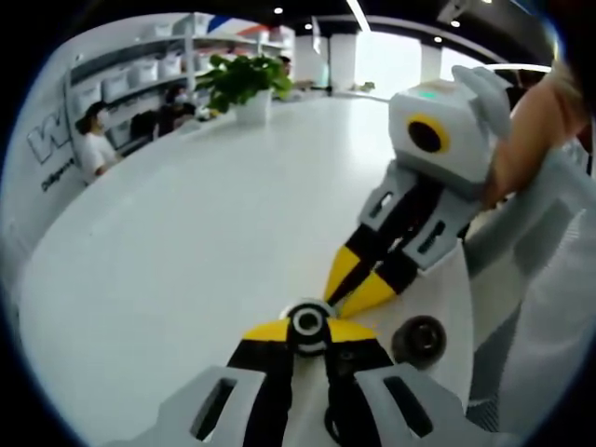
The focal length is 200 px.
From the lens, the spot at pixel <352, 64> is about 330.3 centimetres away.
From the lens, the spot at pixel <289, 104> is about 106.1 centimetres away.
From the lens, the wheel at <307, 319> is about 12.5 centimetres away.
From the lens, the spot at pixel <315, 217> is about 23.3 centimetres away.
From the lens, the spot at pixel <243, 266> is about 18.1 centimetres away.
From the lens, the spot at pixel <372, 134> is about 51.5 centimetres away.
